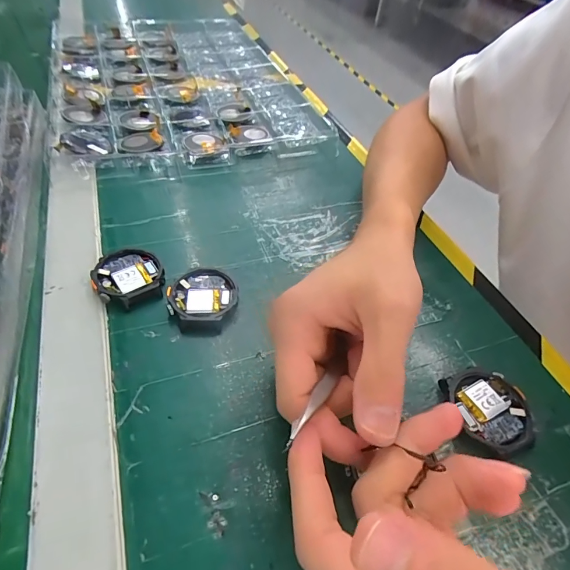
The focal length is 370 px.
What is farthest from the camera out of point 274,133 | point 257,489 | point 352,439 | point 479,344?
point 274,133

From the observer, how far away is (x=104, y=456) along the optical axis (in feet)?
0.656

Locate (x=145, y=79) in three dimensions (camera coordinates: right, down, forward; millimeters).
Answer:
(-183, -269, 490)

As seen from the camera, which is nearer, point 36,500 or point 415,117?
point 36,500

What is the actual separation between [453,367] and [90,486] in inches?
8.93

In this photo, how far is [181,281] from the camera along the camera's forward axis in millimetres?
275

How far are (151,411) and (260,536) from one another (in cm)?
8.9

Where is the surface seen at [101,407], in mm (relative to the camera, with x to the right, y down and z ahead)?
(-106, 70, 216)

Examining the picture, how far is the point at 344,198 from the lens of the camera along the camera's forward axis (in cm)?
38.2

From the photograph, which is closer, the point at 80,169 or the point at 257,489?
the point at 257,489

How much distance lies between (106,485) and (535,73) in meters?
0.382

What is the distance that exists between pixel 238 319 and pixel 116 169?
217 mm

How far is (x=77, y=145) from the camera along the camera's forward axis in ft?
1.216

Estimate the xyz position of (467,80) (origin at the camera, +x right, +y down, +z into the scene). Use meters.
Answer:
(0.154, -0.172, 0.314)

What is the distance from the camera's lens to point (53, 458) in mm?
197

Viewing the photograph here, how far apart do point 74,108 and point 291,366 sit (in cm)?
42.6

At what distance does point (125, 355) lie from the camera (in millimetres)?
241

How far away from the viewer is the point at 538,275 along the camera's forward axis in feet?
1.019

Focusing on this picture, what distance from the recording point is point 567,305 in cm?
30.0

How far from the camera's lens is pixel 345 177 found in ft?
1.365

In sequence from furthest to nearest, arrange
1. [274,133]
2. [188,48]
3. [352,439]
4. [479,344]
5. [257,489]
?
[188,48] → [274,133] → [479,344] → [257,489] → [352,439]

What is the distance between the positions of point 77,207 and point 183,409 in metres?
0.223
